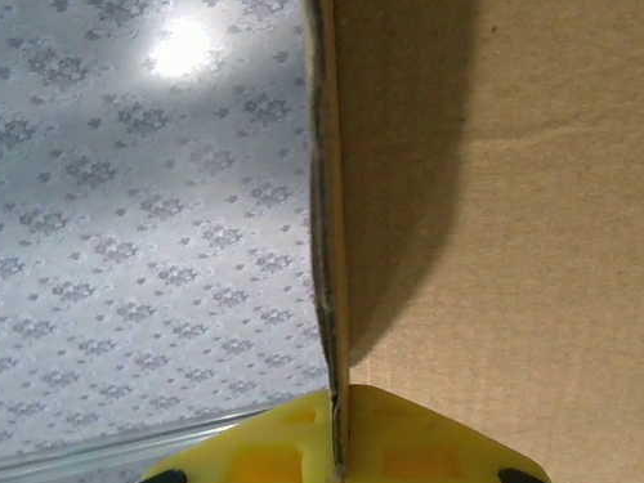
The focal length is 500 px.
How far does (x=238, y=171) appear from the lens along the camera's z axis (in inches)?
23.35

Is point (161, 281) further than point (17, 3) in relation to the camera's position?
Yes

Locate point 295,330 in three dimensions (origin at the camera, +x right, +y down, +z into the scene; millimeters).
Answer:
(-42, 142, 815)

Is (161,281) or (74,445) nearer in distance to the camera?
(161,281)

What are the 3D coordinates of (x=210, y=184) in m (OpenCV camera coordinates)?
(-0.131, -0.067, 0.597)

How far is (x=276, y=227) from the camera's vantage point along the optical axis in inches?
26.08

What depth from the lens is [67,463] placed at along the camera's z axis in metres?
0.868

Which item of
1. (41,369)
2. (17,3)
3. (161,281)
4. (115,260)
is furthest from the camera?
(41,369)

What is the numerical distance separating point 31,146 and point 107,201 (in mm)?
97

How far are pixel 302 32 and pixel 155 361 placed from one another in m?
0.540

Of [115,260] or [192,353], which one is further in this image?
[192,353]

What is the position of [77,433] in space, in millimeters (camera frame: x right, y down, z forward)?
(-409, 321, 859)

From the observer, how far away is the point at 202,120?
0.540 meters

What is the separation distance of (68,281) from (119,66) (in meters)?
0.298

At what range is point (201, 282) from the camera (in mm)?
698

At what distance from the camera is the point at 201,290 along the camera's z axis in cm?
70.9

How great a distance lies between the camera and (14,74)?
46.7cm

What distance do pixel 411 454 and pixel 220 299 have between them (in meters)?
0.678

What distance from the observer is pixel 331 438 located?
0.074 metres

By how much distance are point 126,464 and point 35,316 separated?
0.359m

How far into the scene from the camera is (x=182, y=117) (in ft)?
1.749

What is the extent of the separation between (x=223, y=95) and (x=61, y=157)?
0.183 m

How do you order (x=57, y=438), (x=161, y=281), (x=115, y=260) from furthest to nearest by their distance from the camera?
(x=57, y=438)
(x=161, y=281)
(x=115, y=260)
